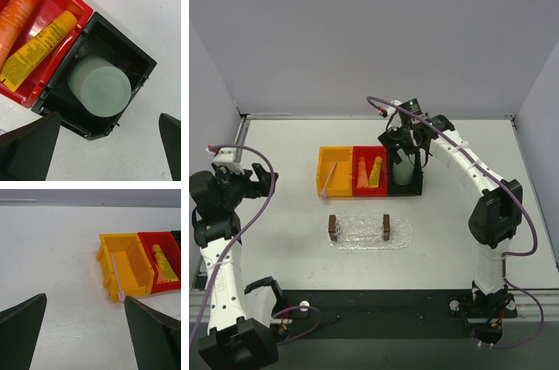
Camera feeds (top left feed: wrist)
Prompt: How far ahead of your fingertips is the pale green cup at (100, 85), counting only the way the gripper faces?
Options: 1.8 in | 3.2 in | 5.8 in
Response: 1.8 in

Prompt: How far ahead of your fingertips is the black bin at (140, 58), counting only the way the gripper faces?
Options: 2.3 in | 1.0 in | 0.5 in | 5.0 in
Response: 5.0 in

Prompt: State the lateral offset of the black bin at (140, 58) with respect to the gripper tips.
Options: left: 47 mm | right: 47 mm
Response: right: 47 mm

